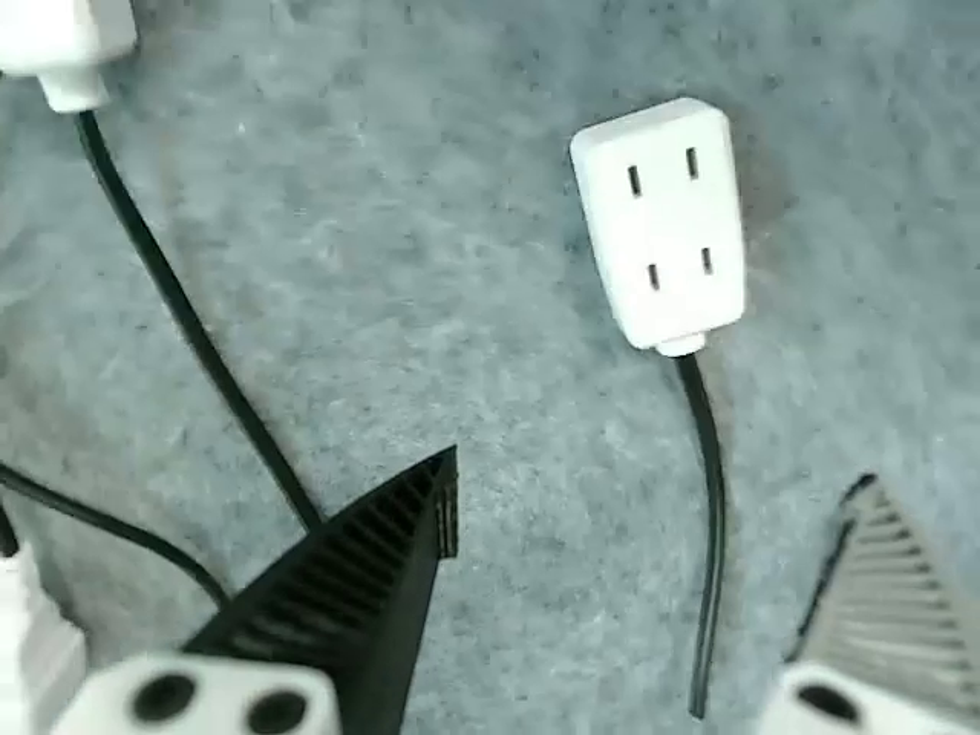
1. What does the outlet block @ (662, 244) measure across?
3.1 cm
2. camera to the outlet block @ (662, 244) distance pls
Around 14.8 cm.
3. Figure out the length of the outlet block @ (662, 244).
Best guess, 5.0 cm.
